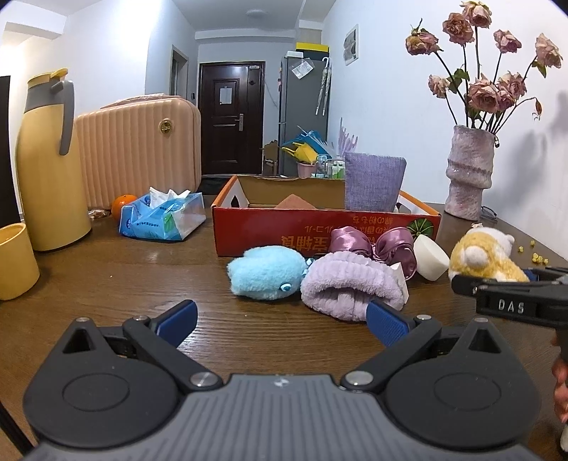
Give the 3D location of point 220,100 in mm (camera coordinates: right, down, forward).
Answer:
(-1117, -2452, 4214)

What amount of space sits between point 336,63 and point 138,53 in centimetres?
210.7

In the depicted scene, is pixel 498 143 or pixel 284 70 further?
pixel 284 70

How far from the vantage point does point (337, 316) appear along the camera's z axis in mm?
242

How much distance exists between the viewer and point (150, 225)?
37.9cm

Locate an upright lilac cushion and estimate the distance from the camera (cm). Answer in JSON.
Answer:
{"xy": [373, 186], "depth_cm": 37.5}

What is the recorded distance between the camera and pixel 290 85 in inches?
105.96

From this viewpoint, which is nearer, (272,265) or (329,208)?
(272,265)

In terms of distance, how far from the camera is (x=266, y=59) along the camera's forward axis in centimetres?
387.9

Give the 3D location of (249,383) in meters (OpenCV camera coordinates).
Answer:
(-0.008, 0.036, 0.057)

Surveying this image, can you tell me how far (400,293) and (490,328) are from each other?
154mm

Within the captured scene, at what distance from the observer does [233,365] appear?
19.0 cm

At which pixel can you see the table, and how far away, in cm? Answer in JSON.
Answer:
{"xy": [107, 284], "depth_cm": 27.3}

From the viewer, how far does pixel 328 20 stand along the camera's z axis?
2429 mm

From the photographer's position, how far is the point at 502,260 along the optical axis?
0.178m

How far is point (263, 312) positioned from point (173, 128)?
1.307 feet

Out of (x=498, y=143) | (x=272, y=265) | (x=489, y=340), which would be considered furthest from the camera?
(x=498, y=143)

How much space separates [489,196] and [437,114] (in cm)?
49.4

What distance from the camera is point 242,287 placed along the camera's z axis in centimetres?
26.1
